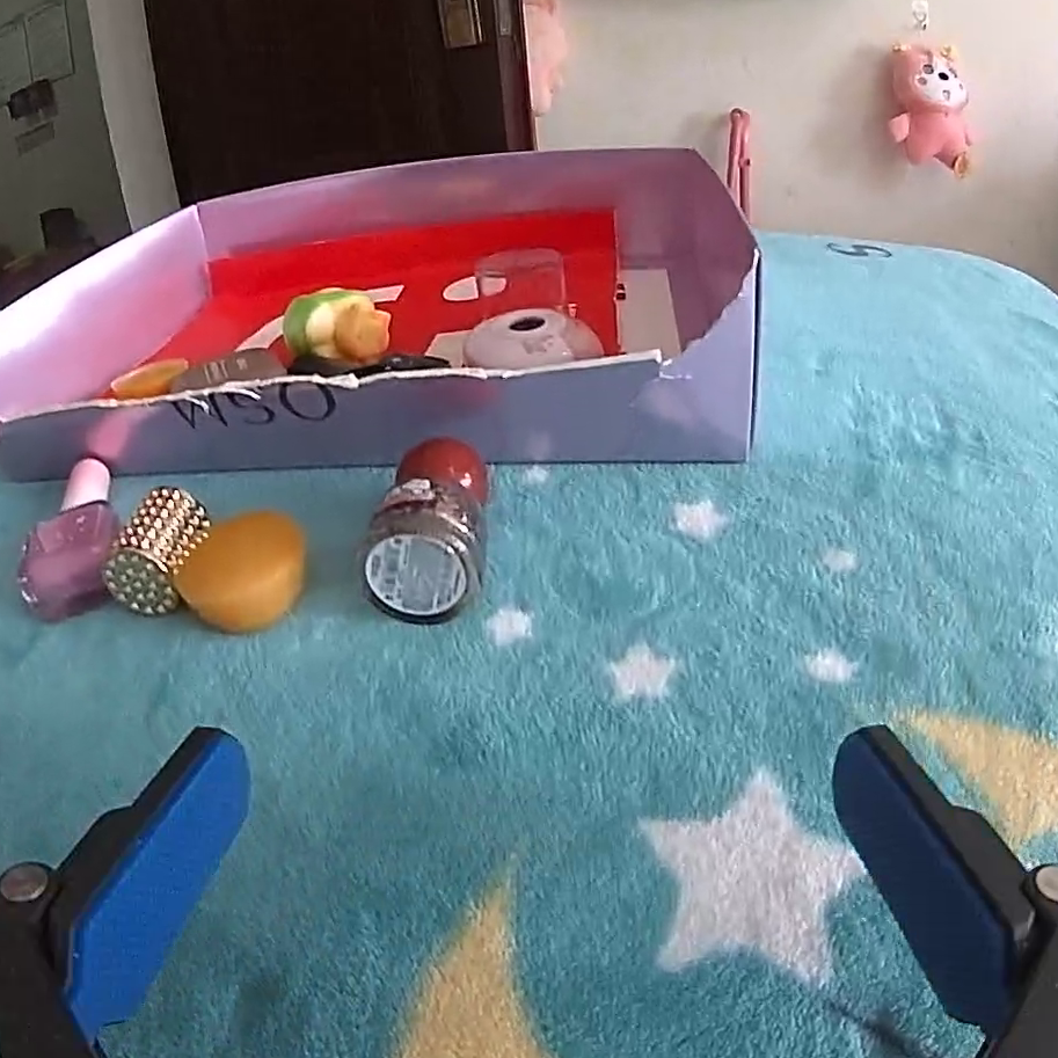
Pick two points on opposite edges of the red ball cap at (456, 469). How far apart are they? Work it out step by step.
Actual size ~ 2.4 cm
Opposite edges: (405, 455), (488, 478)
Size in pixels = sqrt((488 - 405)**2 + (478 - 455)**2) = 86 px
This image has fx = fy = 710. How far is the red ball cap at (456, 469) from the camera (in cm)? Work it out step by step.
Depth = focal length * actual size / size in pixels = 710 * 2.4 / 86 = 19.8 cm
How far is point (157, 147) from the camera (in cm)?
123.3
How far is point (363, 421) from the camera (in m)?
0.215
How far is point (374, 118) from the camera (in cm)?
97.6
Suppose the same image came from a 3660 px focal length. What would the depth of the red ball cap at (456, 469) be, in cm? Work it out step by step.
Depth = focal length * actual size / size in pixels = 3660 * 2.4 / 86 = 102.1 cm
